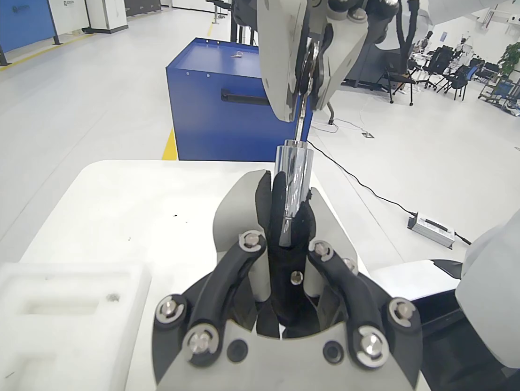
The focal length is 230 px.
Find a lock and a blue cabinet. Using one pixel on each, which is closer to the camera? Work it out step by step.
Lock: at (295, 180), depth: about 11.9 cm
Blue cabinet: at (220, 100), depth: about 61.1 cm
Depths: 11.9 < 61.1
Closer to the camera: lock
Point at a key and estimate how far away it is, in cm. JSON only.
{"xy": [306, 77], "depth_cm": 9.8}
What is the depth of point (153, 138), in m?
1.778
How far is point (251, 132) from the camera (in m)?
0.676
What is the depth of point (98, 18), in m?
4.168
